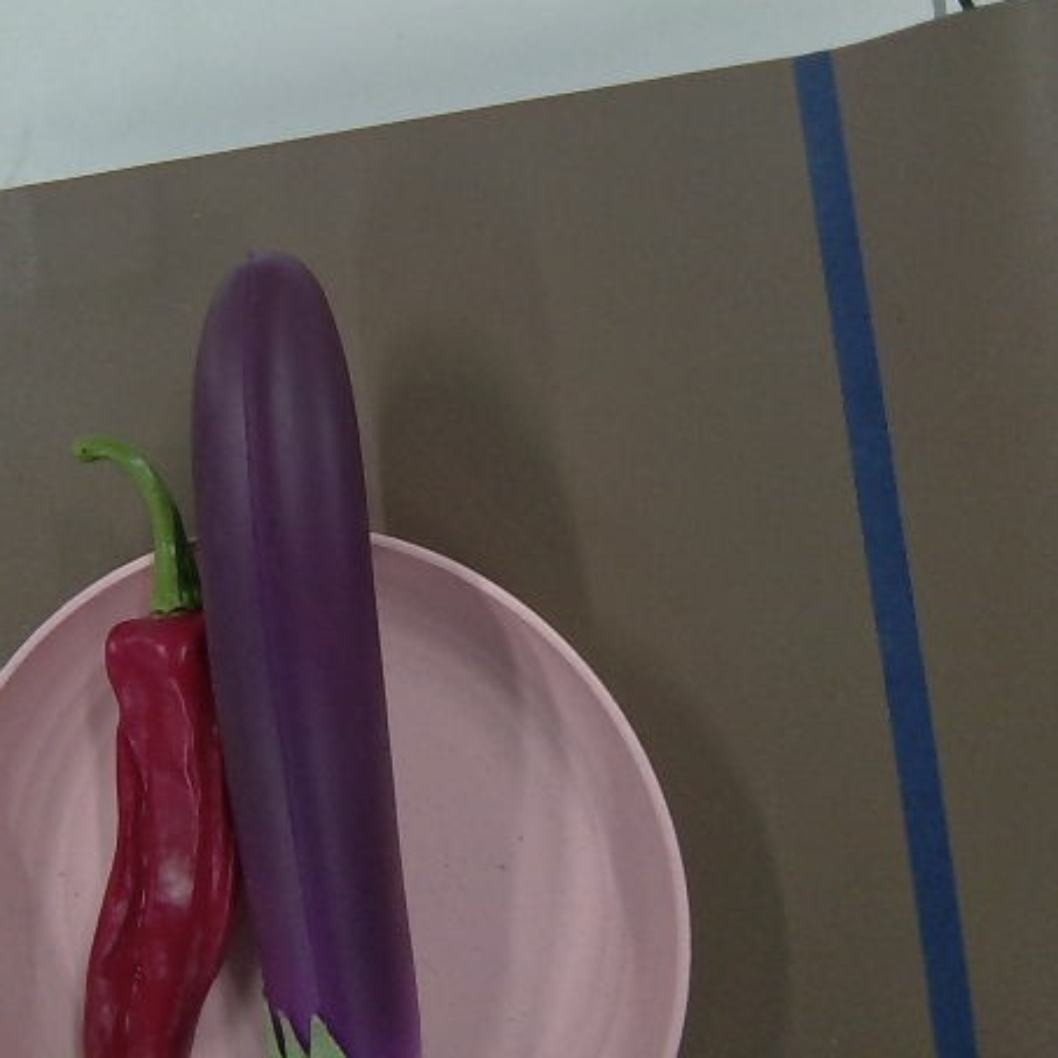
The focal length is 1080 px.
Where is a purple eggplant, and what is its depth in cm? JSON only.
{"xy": [276, 449], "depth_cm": 24.3}
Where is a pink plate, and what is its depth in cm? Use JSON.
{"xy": [540, 848], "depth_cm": 28.9}
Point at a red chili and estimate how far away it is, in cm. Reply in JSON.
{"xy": [173, 881], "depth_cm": 26.9}
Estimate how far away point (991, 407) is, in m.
0.285
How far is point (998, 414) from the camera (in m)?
0.284
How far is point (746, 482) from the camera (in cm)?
29.4
